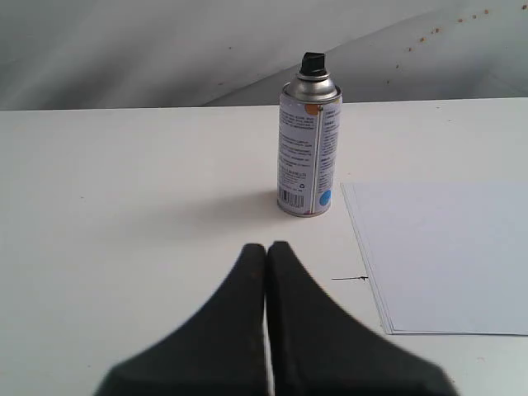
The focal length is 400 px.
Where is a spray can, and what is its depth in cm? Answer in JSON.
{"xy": [308, 148], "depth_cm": 38.4}
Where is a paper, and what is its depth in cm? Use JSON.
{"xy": [450, 252], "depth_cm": 38.6}
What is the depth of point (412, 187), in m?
0.477
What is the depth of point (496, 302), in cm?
33.6
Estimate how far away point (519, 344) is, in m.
0.303
